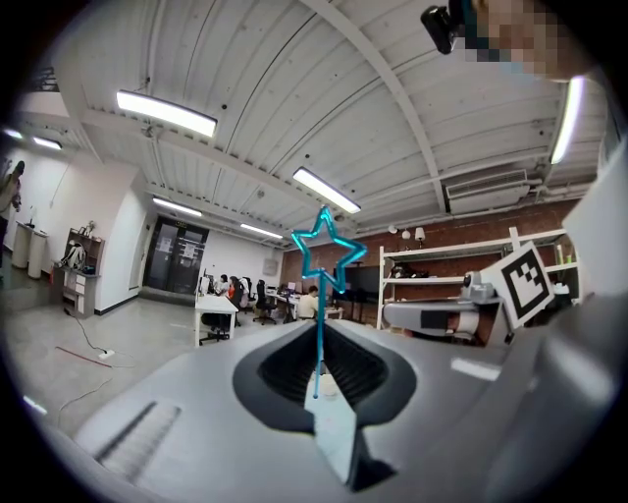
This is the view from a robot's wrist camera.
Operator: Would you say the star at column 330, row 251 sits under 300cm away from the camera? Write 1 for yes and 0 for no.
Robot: 0
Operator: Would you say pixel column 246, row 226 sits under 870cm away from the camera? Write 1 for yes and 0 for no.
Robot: 1
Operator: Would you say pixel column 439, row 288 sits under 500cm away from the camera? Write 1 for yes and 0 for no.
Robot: 1
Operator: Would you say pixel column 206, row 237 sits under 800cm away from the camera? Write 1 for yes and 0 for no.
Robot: 1
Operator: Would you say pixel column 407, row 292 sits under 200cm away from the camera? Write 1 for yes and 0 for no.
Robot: 0
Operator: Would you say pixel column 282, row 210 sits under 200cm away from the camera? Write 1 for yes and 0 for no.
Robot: 0
